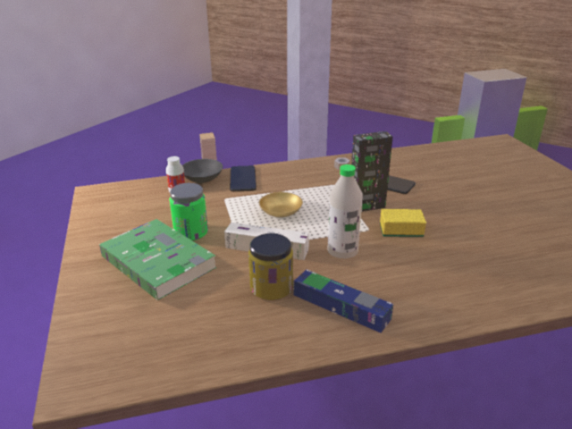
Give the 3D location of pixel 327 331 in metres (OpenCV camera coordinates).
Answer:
(0.073, 0.205, 0.911)

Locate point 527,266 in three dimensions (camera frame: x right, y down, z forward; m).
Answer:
(0.492, 0.107, 1.075)

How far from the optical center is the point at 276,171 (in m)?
1.475

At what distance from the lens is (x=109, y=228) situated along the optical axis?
3.973 feet

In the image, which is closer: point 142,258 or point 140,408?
point 140,408

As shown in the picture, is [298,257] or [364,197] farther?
[364,197]

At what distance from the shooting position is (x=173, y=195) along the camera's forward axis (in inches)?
43.78

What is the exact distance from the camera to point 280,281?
0.959 m

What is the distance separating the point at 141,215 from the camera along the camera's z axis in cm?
126.1

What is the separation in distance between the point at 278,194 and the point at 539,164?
0.767m

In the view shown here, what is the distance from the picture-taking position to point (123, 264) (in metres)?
1.038

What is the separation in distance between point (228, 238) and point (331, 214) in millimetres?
230

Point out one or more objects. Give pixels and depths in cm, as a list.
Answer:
- phone (242, 179): 141.3 cm
- bowl (202, 170): 146.5 cm
- jar (271, 266): 93.7 cm

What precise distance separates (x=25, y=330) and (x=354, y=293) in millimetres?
1748

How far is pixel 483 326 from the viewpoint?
92.2 centimetres

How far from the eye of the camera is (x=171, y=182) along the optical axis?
4.408ft

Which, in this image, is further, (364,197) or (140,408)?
(364,197)

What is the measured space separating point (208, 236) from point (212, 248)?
50 mm
